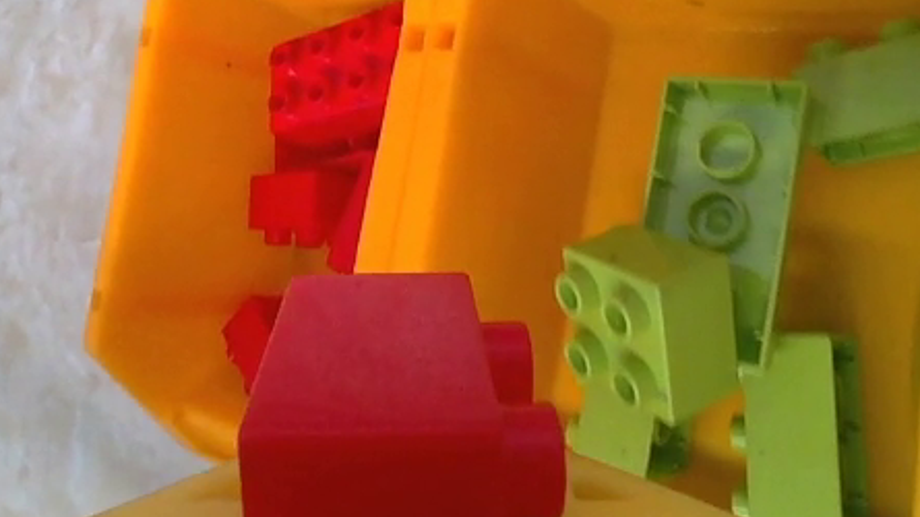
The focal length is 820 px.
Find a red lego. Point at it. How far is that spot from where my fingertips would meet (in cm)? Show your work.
Where the fingertips would meet: pixel (413, 491), depth ≈ 9.3 cm
Red lego: pixel (404, 480), depth ≈ 6.0 cm
Ahead = object depth - fingertip depth = 6.0 - 9.3 = -3.3 cm
Right of the fingertips ≈ -0.1 cm
Down from the fingertips ≈ -1.3 cm
Straight-line distance = √(ahead² + right² + down²) = √((-3.3)² + (-0.1)² + (-1.3)²) = 3.5 cm
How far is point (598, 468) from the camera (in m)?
0.083
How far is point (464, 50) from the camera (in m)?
0.191
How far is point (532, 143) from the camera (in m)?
0.219
